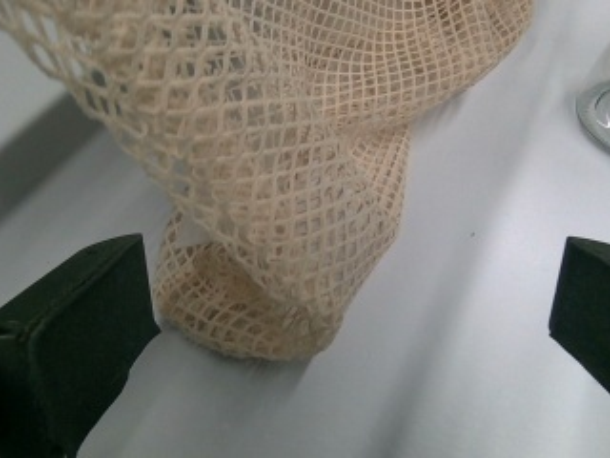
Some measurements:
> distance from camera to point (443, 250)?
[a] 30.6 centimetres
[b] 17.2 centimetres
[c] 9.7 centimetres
[b]
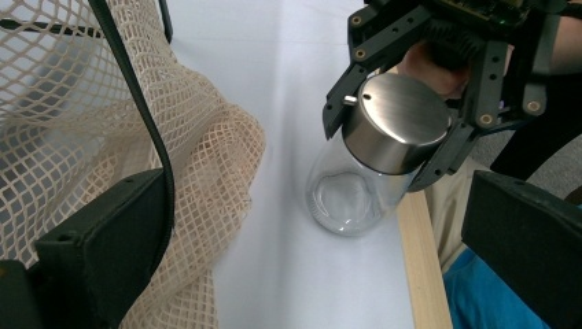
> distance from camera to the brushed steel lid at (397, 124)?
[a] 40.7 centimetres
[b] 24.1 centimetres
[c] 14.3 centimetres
[c]
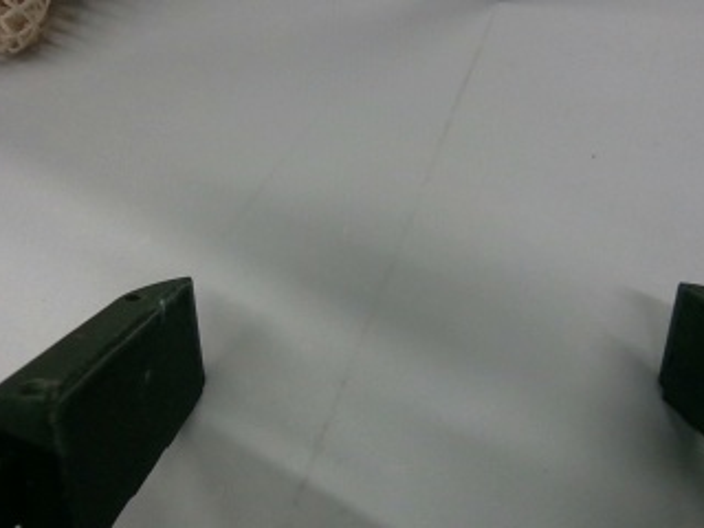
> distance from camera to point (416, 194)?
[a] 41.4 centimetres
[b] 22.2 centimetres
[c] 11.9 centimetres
[c]
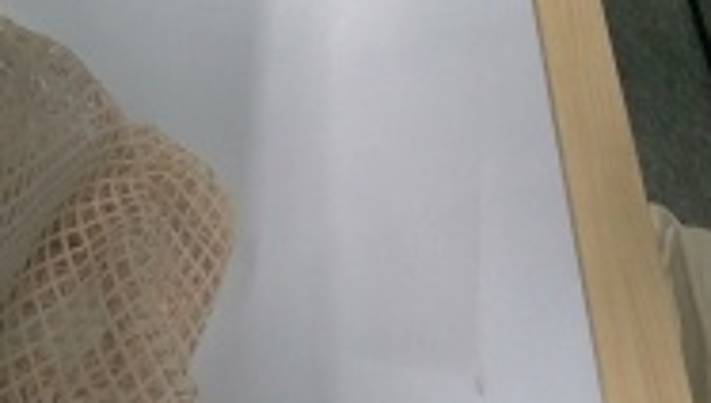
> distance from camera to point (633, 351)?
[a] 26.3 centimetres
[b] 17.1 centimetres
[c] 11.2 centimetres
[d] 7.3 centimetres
[a]
